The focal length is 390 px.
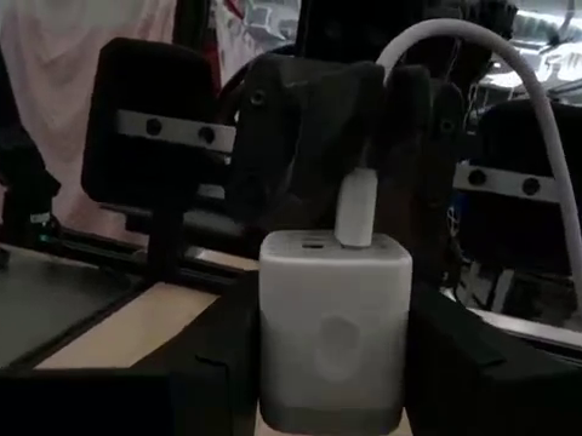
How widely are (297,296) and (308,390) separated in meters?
0.02

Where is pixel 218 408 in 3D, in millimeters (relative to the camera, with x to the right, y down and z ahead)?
(-10, 26, 53)

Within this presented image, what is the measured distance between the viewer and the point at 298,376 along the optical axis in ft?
0.27

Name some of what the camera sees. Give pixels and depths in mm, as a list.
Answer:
- white charger block (336, 317): 80 mm

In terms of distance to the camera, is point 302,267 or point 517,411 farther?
point 302,267

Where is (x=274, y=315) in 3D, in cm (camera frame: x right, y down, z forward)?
(-0.3, 2.0, 8.0)

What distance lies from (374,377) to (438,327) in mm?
19

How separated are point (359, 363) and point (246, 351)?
2.6 cm

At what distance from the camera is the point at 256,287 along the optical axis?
9.1 centimetres

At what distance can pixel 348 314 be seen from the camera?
80 mm

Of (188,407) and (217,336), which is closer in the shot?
(188,407)

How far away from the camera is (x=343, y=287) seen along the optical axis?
80 millimetres

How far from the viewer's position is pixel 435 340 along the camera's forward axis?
7.1cm

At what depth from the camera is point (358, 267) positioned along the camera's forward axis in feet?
0.26

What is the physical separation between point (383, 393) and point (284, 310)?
2.7cm

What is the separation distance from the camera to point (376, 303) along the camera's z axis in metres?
0.08

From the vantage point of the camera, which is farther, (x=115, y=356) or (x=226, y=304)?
(x=115, y=356)

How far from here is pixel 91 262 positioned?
0.60 m
